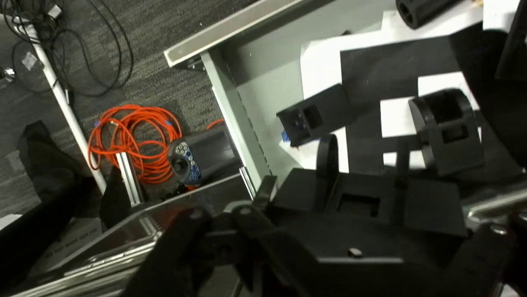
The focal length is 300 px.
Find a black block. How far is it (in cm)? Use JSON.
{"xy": [327, 111], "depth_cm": 32.4}
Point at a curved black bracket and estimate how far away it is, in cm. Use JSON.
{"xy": [436, 134], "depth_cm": 30.7}
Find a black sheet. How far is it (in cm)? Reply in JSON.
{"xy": [379, 68], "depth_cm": 34.5}
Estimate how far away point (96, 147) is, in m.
1.26
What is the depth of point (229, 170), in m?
1.16
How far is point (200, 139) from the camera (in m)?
1.10
